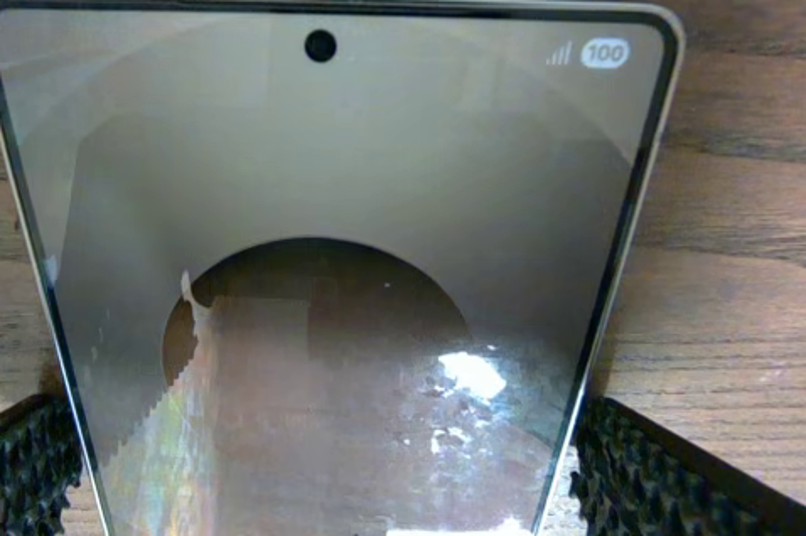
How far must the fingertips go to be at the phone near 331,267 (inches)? Distance is 1.4 in.
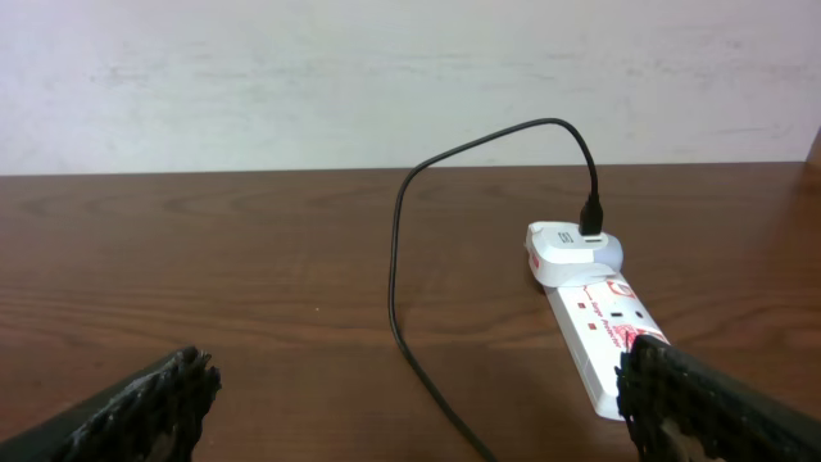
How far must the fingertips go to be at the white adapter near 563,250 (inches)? Distance is 10.5 in.
